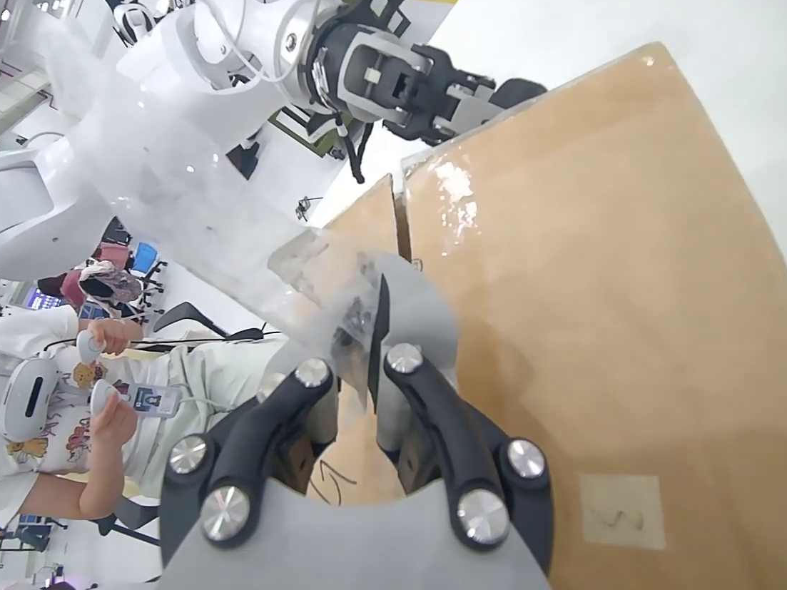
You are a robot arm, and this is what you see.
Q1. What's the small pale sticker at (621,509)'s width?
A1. 2.1 centimeters

